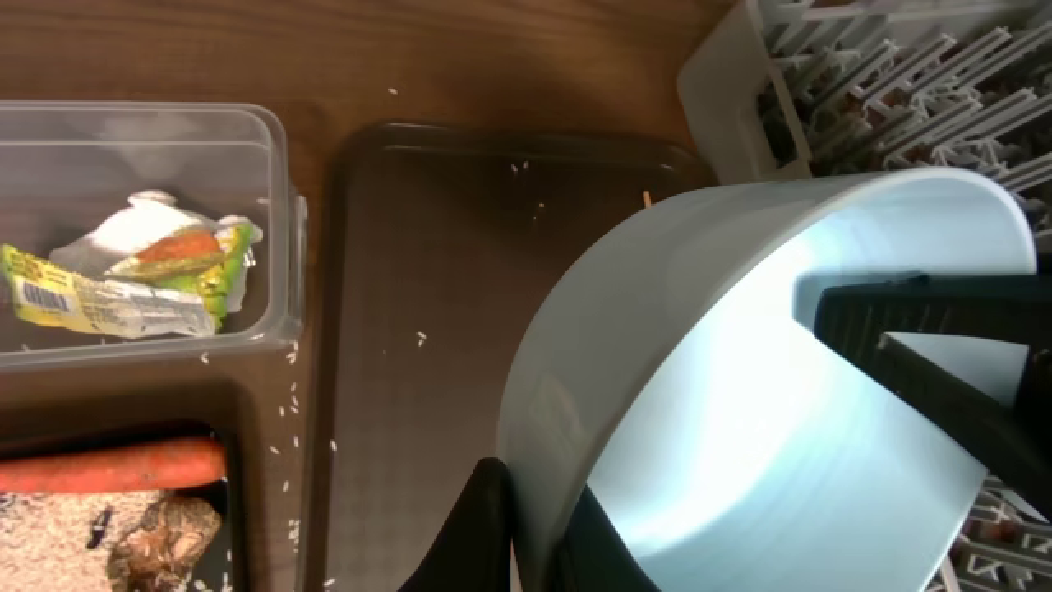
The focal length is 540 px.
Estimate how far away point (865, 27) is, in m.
0.44
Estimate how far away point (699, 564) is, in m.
0.14
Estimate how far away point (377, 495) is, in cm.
34.5
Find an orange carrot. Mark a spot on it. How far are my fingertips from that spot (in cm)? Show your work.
Where the fingertips would meet: pixel (524, 485), depth: about 9.5 cm
Orange carrot: pixel (176, 462), depth: about 30.6 cm
Forward = object depth - fingertip depth = 30.6 - 9.5 = 21.1 cm
Right of the fingertips: about -20.3 cm
Down from the fingertips: about 6.3 cm
Straight-line distance = sqrt(forward^2 + right^2 + down^2) = sqrt(21.1^2 + (-20.3)^2 + 6.3^2) = 29.9 cm
